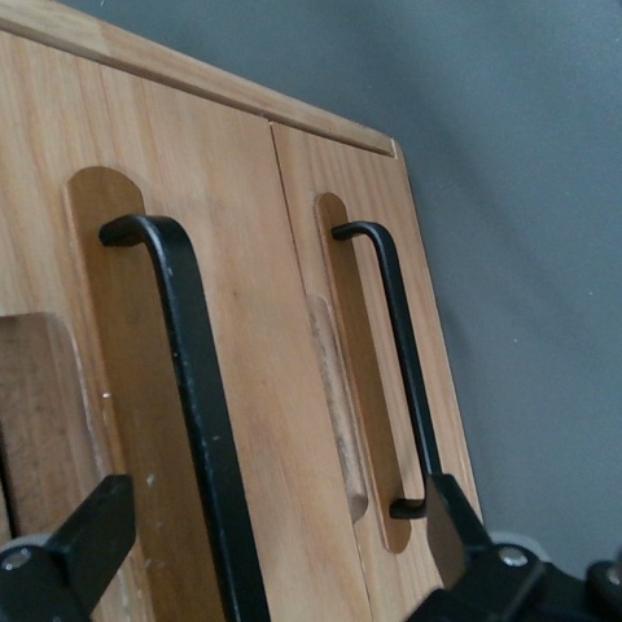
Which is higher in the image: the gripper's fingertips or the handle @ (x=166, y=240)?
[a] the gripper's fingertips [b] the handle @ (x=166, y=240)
[b]

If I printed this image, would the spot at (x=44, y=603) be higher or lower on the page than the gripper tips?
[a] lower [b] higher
[a]

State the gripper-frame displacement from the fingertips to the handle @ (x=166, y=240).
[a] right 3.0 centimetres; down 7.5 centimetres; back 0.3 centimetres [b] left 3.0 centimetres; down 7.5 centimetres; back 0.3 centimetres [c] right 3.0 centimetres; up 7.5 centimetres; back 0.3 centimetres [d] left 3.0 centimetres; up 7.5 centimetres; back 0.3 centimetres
[d]

